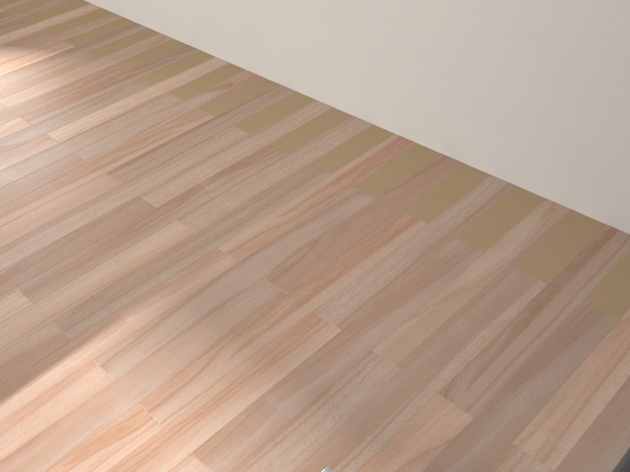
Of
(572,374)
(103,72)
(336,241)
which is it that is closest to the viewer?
(572,374)

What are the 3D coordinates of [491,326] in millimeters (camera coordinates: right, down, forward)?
(380, 190, 1791)

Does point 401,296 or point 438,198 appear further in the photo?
point 438,198

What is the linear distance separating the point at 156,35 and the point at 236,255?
4.68 feet

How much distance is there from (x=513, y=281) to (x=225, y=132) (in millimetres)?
1032

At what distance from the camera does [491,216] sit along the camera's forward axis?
6.84 feet

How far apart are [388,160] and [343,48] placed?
382 millimetres

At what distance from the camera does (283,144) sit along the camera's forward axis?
7.91 ft

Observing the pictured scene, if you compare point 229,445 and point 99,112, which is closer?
point 229,445

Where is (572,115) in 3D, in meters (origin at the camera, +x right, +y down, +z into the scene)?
(0.63, -0.29, 1.94)

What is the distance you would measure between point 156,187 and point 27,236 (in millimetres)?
364

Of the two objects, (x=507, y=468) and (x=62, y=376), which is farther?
(x=62, y=376)

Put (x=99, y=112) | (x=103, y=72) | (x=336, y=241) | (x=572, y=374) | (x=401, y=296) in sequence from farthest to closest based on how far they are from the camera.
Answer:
(x=103, y=72)
(x=99, y=112)
(x=336, y=241)
(x=401, y=296)
(x=572, y=374)

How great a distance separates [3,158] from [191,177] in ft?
2.02

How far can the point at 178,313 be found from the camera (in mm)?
1877

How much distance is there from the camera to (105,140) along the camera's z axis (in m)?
2.49

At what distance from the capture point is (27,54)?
3.02m

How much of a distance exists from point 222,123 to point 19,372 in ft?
3.43

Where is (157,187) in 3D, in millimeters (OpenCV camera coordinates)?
(-441, -135, 2268)

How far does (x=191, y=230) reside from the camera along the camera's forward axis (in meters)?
2.11

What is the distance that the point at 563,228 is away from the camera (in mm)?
2033

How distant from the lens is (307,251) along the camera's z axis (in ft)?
6.63

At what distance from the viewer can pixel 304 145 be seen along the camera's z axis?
7.86 ft
